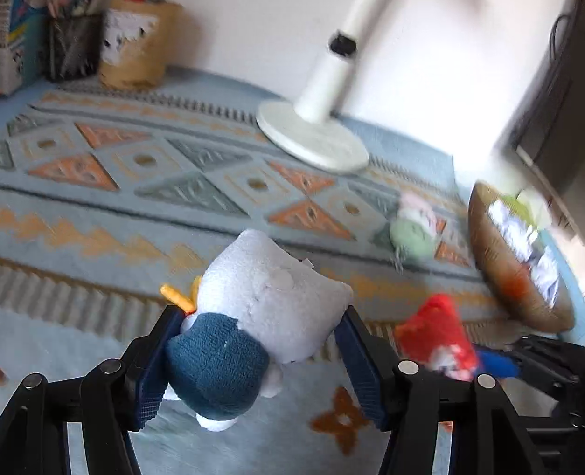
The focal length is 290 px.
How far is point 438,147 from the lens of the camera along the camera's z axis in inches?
19.93

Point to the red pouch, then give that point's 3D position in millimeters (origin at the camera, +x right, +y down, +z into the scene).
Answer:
[441, 335], at (93, 59, 153)

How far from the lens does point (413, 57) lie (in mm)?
374

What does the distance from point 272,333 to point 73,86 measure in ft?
1.248

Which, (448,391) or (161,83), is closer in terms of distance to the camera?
(448,391)

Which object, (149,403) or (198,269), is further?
(198,269)

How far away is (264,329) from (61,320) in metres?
0.107

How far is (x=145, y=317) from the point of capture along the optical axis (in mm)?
130

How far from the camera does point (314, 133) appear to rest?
341mm

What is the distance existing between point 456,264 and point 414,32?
14.01 inches

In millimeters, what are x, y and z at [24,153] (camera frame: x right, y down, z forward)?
(-222, -72, 154)

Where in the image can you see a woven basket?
(508, 279)

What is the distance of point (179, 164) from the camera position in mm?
223

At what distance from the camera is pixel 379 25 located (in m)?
0.335

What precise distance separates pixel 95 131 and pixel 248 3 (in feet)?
0.896

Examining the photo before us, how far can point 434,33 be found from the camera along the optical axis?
33.9 centimetres

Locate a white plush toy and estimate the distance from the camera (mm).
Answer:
(270,293), 96 mm

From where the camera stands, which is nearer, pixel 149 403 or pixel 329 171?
pixel 149 403

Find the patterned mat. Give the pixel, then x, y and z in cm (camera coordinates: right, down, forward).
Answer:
(149, 186), at (-10.6, -3.9, 19.2)

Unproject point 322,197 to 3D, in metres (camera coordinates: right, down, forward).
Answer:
(0.029, -0.038, 0.274)

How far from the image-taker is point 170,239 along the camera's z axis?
17.0 cm
